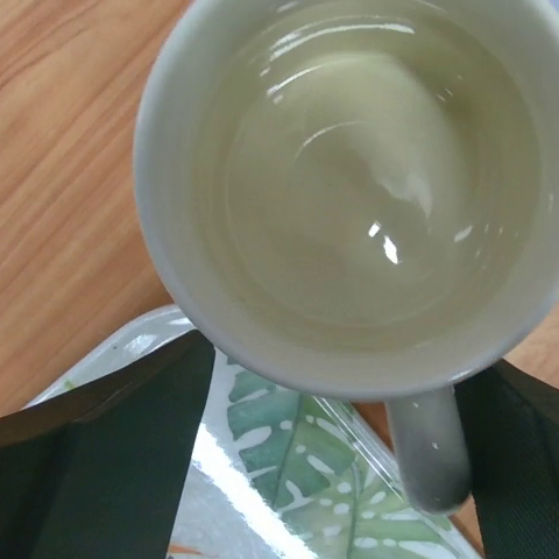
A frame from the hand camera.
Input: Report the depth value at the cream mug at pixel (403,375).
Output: 10.2 cm.
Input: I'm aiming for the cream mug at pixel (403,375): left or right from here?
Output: Right.
